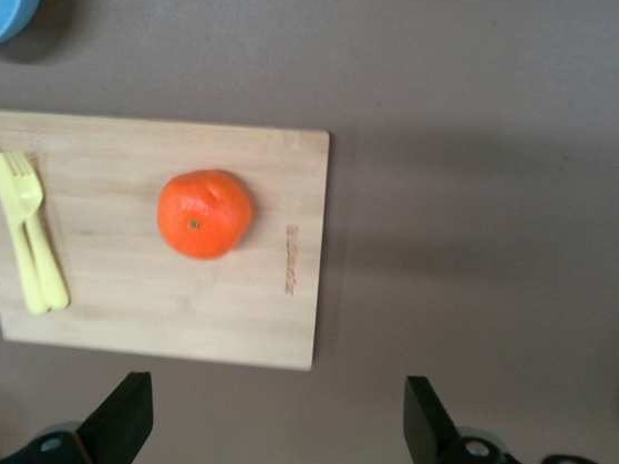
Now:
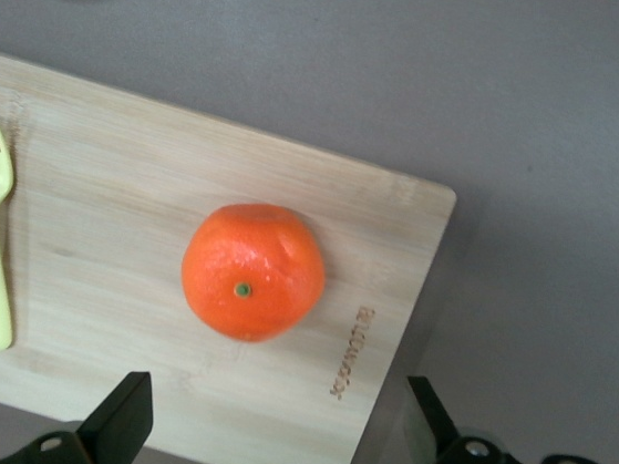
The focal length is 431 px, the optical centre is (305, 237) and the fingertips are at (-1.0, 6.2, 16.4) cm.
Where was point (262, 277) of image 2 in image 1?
[202, 214]
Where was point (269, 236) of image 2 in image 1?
[201, 187]
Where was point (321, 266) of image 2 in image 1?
[247, 202]
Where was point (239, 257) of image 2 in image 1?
[185, 204]
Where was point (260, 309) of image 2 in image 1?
[207, 234]
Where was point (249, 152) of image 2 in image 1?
[185, 138]
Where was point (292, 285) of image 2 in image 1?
[223, 214]
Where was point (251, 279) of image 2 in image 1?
[196, 216]
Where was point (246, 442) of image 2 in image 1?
[238, 339]
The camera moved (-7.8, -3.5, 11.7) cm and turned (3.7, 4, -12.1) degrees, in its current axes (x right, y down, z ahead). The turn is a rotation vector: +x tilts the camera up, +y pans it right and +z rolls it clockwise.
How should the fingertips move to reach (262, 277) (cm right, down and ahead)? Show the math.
In image 1: (202, 214)
Lens distortion: small
Without the rotation = (202, 214) rotated by (-3.7, -4, 12.1) degrees = (175, 217)
Parallax in x = 175 - 262 = -87 px
Pixels from centre = 175 - 305 = -130 px
Depth = (focal length * move right - pixels from centre * move ahead) / parallax = (431 * (-7.8) - (-130) * 11.7) / (-87) = (-3361.8 - (-1521)) / (-87) = -1840.8 / (-87) = 21.2 cm
Right of the camera = (x - centre x) * depth / focal length = (262 - 305) * 21.2 / 431 = -2.1 cm
Down from the camera = (y - centre y) * depth / focal length = (277 - 237) * 21.2 / 431 = 2.0 cm
Offset = (right, down, depth) - fingertips = (-2.1, 2.0, 21.2) - (-1.0, 6.2, 16.4) = (-1.1, -4.2, 4.8) cm
Would closing now pinch that exact spot? no
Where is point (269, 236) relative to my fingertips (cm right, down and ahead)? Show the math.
In image 1: (201, 187)
Lens distortion: small
Without the rotation = (201, 187) rotated by (-3.7, -4, 12.1) degrees = (180, 190)
Parallax in x = 180 - 269 = -89 px
Pixels from centre = 180 - 305 = -125 px
Depth = (focal length * move right - pixels from centre * move ahead) / parallax = (431 * (-7.8) - (-125) * 11.7) / (-89) = (-3361.8 - (-1462.5)) / (-89) = -1899.3 / (-89) = 21.3 cm
Right of the camera = (x - centre x) * depth / focal length = (269 - 305) * 21.3 / 431 = -1.8 cm
Down from the camera = (y - centre y) * depth / focal length = (236 - 237) * 21.3 / 431 = 0.0 cm
Offset = (right, down, depth) - fingertips = (-1.8, 0.0, 21.3) - (-1.0, 6.2, 16.4) = (-0.8, -6.2, 4.9) cm
Would closing now pinch that exact spot? no
